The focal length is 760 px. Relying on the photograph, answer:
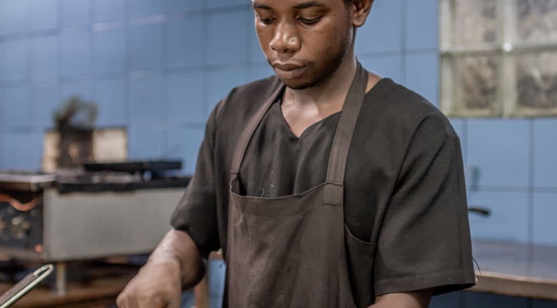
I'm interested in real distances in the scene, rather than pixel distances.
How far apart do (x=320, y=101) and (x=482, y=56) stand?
148 centimetres

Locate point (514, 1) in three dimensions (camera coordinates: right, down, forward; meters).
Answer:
(0.86, -0.55, 2.79)

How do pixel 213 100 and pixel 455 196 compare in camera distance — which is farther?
pixel 213 100

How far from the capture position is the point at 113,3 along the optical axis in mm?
3884

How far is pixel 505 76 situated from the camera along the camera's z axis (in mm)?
2814

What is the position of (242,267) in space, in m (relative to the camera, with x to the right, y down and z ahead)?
(-0.07, 0.23, 1.55)

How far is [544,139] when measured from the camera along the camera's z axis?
271 cm

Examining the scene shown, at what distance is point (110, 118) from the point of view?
391 centimetres

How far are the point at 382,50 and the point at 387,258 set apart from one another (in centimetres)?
181

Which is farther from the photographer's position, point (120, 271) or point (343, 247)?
point (120, 271)

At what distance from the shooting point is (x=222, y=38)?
3.49 m

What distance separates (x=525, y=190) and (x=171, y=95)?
68.5 inches

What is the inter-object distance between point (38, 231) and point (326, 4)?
5.48 ft

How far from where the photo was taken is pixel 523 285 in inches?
81.5

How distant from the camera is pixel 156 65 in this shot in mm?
3734

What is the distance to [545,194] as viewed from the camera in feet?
8.88

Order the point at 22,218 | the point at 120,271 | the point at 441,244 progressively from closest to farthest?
the point at 441,244
the point at 22,218
the point at 120,271

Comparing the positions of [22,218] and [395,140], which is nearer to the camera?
[395,140]

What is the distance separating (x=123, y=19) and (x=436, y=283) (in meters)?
2.90

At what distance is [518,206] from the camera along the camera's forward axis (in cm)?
276

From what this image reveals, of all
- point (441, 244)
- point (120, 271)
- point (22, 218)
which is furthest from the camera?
point (120, 271)

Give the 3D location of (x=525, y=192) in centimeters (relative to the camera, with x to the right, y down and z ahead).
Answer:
(89, 14, 275)

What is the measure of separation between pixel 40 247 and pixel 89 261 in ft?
2.30
